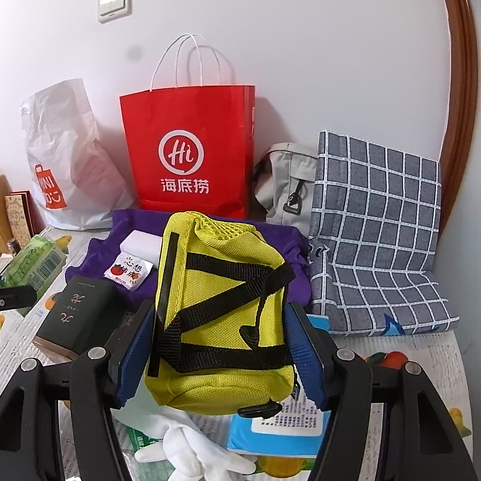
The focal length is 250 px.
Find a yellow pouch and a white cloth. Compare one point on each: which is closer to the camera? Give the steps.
Yellow pouch: at (219, 357), depth ~ 9.6 cm
White cloth: at (151, 416), depth ~ 18.9 cm
Comparison: 9.6 < 18.9
Answer: yellow pouch
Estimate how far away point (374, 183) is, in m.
0.330
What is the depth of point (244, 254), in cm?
12.1
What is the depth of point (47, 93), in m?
0.281
